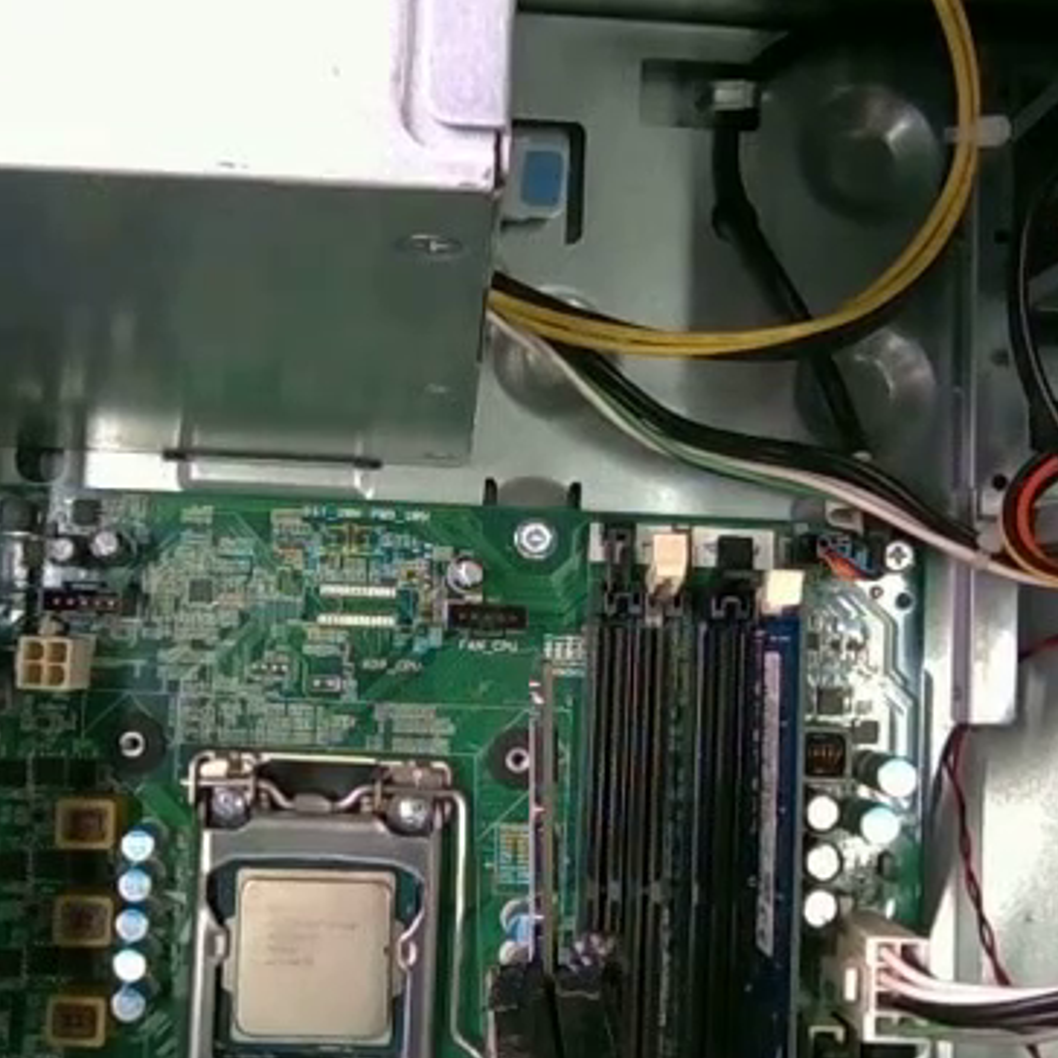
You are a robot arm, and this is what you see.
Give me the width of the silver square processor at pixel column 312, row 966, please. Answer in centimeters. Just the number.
3.1
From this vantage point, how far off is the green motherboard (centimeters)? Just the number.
22.2
